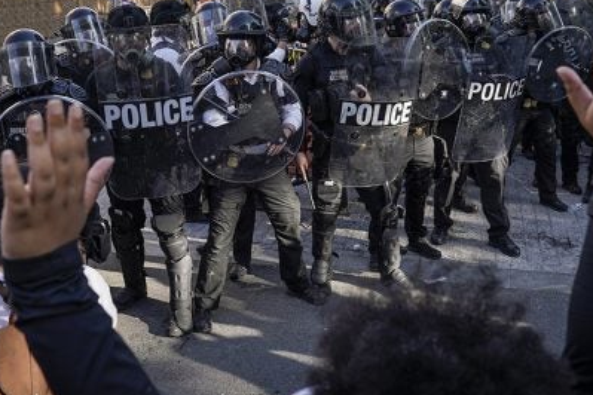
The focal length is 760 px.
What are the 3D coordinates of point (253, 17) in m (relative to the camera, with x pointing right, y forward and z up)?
(-0.32, 5.63, 1.34)

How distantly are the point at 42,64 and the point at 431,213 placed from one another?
13.1 ft

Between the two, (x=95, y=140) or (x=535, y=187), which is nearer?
(x=95, y=140)

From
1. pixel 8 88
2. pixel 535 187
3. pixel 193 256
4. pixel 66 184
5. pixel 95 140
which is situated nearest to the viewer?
pixel 66 184

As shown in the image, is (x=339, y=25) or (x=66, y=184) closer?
(x=66, y=184)

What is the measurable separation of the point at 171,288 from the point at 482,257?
2.64m

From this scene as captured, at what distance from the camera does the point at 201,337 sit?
5.02m

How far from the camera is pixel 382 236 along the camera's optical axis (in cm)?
561

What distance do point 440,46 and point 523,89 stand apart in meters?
1.40

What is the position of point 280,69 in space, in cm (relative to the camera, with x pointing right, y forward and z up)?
(-13, 625, 106)

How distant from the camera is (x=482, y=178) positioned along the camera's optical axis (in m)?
6.30

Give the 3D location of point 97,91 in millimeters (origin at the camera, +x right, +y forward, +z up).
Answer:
(-1199, 4629, 640)

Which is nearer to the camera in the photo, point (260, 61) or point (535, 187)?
point (260, 61)

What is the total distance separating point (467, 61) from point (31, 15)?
400 inches

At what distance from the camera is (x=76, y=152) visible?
3.77 ft

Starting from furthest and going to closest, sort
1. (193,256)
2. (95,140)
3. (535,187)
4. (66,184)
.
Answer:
(535,187)
(193,256)
(95,140)
(66,184)

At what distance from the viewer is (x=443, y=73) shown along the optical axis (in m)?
5.59

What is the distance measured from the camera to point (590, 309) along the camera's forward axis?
140 cm

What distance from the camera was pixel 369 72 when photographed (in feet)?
16.7

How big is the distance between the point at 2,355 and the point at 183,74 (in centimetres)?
265

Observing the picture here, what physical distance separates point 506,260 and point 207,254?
254 centimetres

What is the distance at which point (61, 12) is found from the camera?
46.8 ft

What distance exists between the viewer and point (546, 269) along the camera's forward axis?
234 inches
